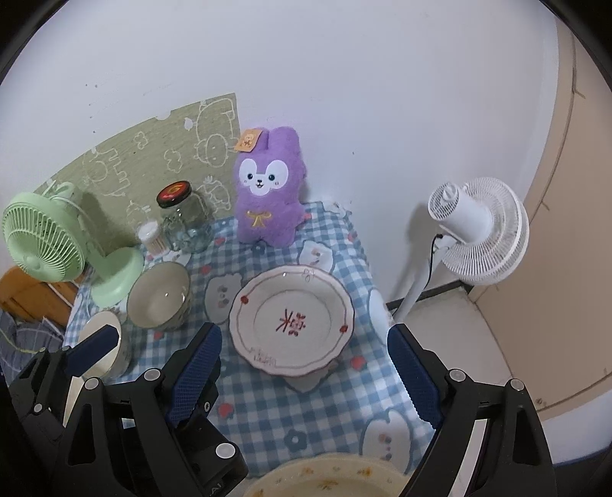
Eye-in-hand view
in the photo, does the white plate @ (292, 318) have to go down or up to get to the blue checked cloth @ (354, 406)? down
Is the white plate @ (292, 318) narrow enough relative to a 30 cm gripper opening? Yes.
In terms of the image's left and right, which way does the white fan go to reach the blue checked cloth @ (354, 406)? left
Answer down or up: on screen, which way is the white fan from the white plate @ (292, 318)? up
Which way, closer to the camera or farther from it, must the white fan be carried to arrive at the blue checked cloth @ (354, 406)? closer
